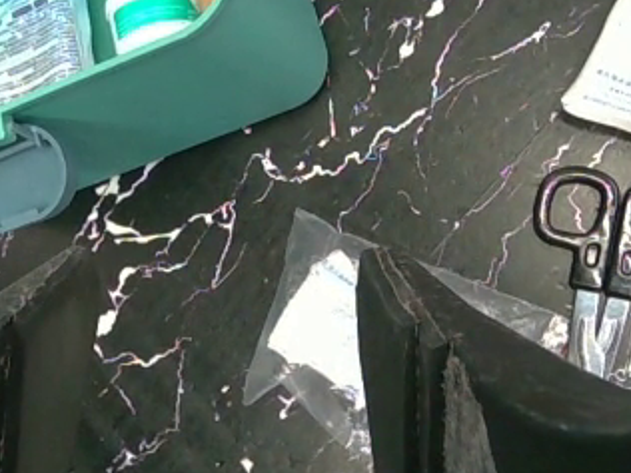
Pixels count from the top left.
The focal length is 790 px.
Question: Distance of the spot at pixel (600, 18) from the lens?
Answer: 0.319 m

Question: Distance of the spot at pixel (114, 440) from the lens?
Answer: 0.377 m

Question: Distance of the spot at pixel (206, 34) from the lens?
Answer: 0.244 m

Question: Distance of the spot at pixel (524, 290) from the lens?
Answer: 0.323 m

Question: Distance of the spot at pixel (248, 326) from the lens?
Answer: 0.360 m

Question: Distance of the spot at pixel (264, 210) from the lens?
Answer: 0.360 m

